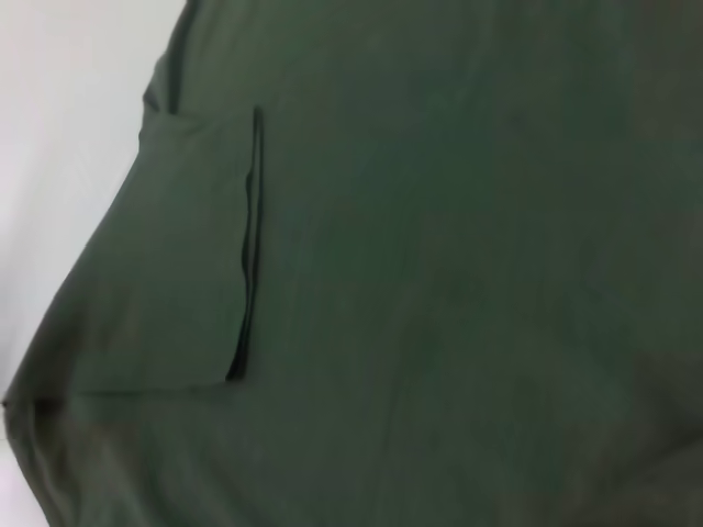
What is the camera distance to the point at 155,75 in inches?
19.10

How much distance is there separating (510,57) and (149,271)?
256 millimetres

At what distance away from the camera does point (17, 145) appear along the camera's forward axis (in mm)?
590

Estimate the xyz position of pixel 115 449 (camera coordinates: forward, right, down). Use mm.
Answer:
(398, -144, 110)

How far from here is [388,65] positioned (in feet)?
1.26

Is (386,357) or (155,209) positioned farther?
(155,209)

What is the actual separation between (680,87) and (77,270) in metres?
0.39

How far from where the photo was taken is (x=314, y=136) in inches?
15.66

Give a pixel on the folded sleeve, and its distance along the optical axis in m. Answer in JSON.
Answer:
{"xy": [192, 257], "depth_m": 0.418}

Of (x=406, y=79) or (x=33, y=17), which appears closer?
(x=406, y=79)

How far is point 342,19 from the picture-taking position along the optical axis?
41.5 centimetres

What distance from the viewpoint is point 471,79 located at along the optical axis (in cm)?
35.1

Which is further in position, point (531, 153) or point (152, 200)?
point (152, 200)

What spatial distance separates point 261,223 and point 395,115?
102 mm

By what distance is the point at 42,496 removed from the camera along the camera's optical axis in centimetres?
42.3

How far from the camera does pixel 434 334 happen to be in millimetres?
318

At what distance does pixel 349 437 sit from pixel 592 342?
0.405 ft

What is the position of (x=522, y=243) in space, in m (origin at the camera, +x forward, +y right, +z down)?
(0.308, 0.076, -0.010)
